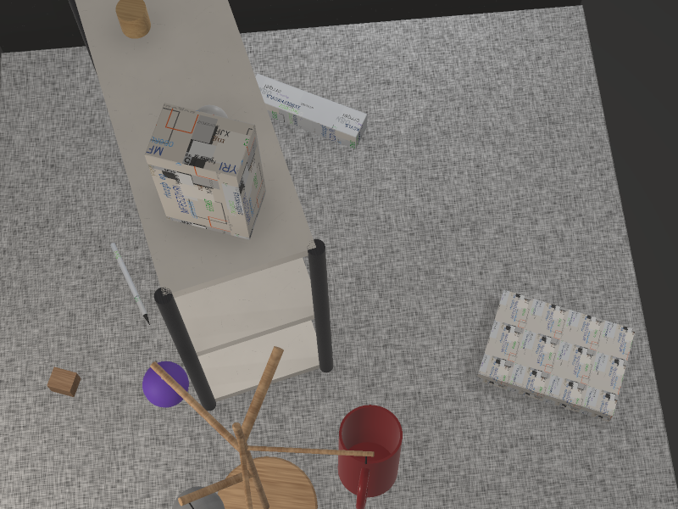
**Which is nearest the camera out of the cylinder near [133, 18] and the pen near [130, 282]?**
the cylinder

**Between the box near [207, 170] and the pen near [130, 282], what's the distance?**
2.1 ft

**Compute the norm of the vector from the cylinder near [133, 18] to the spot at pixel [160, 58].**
0.2 ft

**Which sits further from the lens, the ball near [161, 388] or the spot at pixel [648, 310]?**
the spot at pixel [648, 310]

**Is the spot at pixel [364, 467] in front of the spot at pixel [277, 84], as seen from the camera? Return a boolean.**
true

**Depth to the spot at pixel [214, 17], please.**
4.8 ft

